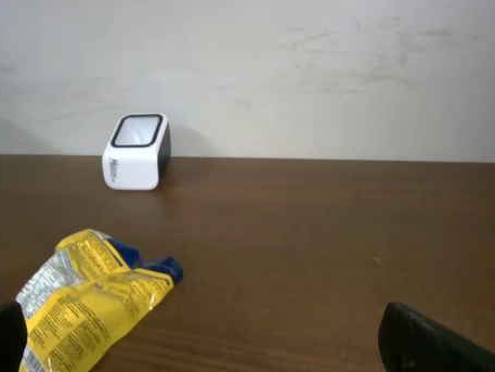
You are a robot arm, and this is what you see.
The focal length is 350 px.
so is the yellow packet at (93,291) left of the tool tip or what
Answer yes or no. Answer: yes
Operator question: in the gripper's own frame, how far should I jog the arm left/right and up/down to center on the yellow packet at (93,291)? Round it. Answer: It's 10 centimetres left and 14 centimetres down in the gripper's frame.
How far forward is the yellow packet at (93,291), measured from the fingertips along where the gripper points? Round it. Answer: Around 18 centimetres forward.
